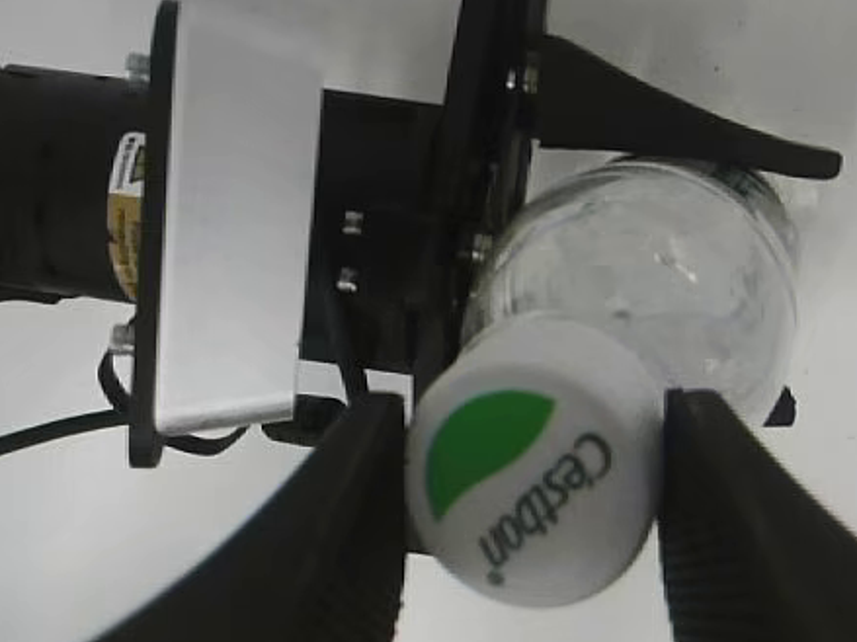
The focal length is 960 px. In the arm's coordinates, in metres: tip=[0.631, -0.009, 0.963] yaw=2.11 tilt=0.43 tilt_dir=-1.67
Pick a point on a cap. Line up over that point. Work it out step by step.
Cap: pixel (533, 490)
Spot straight below the gripper: (538, 461)
Gap right in the picture: about 0.002 m
Gap up in the picture: about 0.000 m
Picture right, in the arm's axes = (cos(yaw), sin(yaw)) = (cos(2.11), sin(2.11)) = (-0.513, 0.858)
Picture up, in the arm's axes = (-sin(yaw), cos(yaw)) = (-0.858, -0.513)
Move = gap right * picture right + gap up * picture up = 0.002 * (-0.513, 0.858) + 0.000 * (-0.858, -0.513) = (-0.001, 0.002) m
New position = tip + move = (0.631, -0.009) + (-0.001, 0.002) = (0.630, -0.007) m
Length of the move = sqrt((-0.001)^2 + 0.002^2) = 0.002 m
Lined up before the move (within 0.02 m)? 0.002 < 0.02, so yes
